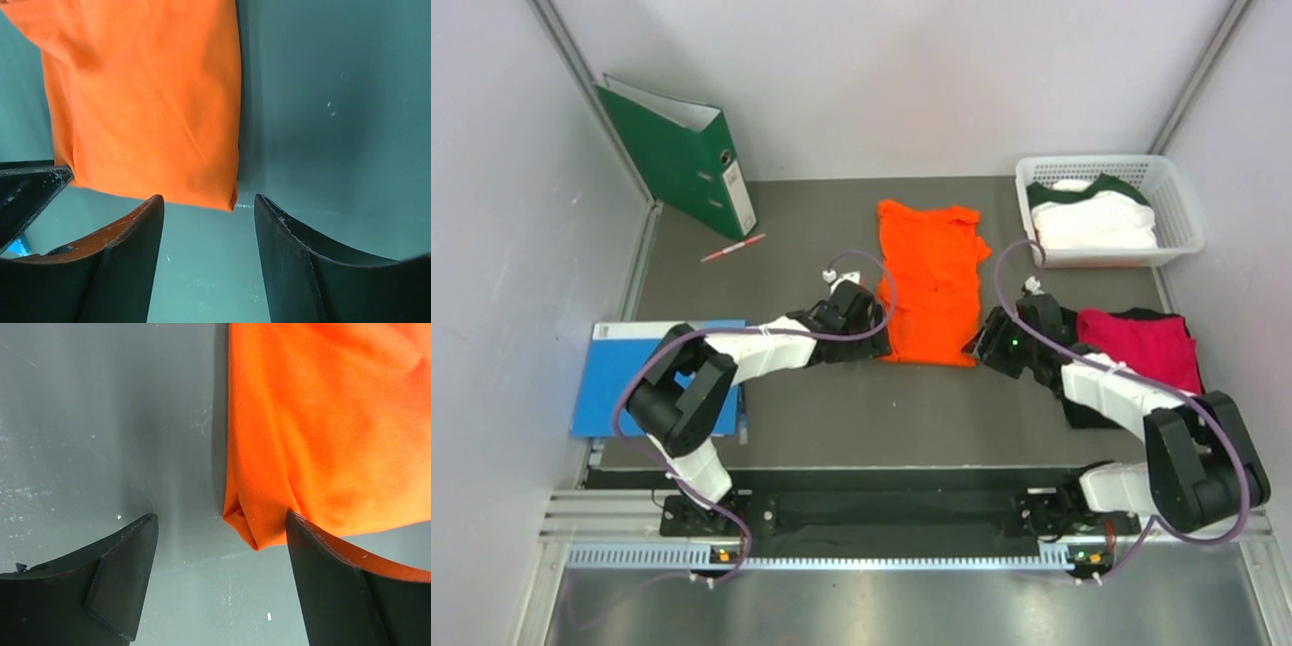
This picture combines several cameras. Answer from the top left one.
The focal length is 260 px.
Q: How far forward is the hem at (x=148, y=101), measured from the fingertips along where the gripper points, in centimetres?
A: 5.0 centimetres
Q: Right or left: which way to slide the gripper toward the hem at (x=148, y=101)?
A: Left
